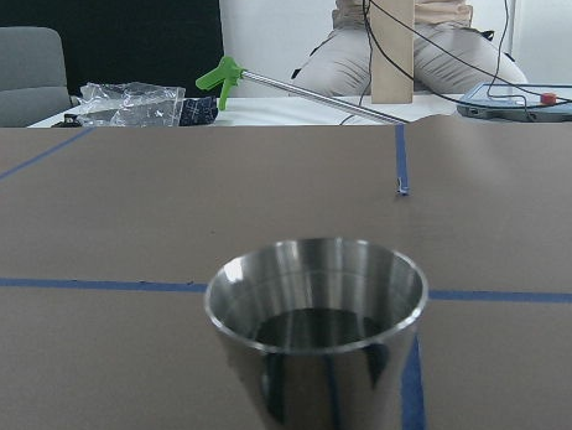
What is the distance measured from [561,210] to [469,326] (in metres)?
0.18

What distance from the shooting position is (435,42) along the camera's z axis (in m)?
1.57

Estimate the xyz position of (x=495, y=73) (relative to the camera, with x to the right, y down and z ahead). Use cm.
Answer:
(52.5, -35.4, 141.0)

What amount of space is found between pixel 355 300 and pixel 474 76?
1451mm

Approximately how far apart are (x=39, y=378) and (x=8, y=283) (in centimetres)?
11.8

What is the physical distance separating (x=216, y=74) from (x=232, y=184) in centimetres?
81.9

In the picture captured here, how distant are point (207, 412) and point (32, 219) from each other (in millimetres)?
300

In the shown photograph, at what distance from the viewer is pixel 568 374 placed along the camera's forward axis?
0.866 feet

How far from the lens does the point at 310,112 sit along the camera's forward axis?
1.26 metres

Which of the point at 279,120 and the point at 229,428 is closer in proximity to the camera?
the point at 229,428

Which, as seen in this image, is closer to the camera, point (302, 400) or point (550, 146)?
point (302, 400)

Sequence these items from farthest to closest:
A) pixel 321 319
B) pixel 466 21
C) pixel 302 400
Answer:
1. pixel 466 21
2. pixel 321 319
3. pixel 302 400

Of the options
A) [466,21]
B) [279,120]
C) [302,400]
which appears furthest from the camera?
[466,21]

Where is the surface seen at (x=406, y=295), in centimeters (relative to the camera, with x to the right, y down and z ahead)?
(2.8, 1.9, 13.5)

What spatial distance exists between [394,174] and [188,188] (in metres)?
0.19

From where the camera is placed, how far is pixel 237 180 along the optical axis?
0.55m

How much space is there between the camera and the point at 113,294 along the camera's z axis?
0.36 meters

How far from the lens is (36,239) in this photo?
45.1 cm

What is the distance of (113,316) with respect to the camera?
34.2 cm

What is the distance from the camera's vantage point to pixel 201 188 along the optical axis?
0.53 meters

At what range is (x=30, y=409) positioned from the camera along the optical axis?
27.2 cm

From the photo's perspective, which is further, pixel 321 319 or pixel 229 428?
pixel 229 428

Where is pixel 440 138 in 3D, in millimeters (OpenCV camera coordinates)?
(172, -86, 633)
